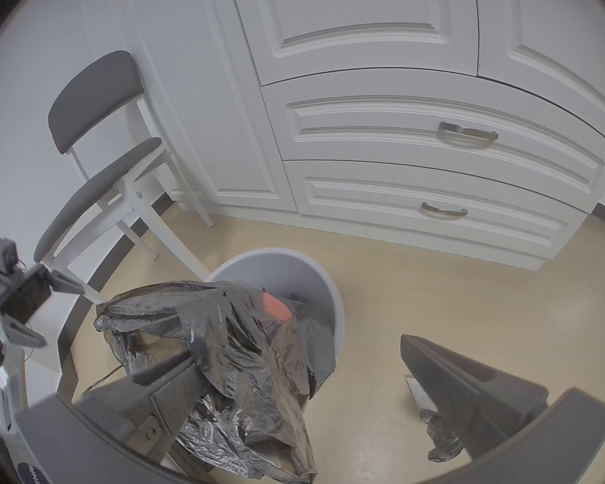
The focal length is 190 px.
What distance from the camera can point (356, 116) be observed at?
11.99 inches

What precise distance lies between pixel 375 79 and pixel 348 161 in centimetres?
17.8

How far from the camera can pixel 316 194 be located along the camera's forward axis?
502mm

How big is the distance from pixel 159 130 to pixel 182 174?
0.633 ft

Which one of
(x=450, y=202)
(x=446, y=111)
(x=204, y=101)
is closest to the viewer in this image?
(x=446, y=111)

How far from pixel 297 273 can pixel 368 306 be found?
24.9cm

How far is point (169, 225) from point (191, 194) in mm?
419

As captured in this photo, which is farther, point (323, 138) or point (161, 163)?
point (161, 163)

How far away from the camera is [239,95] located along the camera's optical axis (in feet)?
1.155

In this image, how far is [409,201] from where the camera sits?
39.2cm

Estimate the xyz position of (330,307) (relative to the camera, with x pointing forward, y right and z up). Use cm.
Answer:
(22.4, 3.5, -8.2)

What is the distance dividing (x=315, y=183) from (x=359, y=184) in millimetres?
115

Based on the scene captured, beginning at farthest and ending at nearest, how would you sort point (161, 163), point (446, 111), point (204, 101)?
point (161, 163) → point (204, 101) → point (446, 111)

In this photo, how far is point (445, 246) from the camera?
0.444 metres

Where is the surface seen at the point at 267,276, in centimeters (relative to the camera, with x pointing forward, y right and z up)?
(31.6, -6.1, -5.9)

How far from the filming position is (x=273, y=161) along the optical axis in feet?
1.547

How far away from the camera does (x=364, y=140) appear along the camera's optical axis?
0.335 m

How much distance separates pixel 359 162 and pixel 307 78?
0.657 ft

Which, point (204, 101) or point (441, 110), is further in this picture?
point (204, 101)

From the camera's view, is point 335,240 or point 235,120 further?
point 335,240

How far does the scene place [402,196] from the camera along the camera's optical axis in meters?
0.393

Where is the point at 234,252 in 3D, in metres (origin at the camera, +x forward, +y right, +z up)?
(0.664, -0.250, -0.037)

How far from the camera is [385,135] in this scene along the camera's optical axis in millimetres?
308
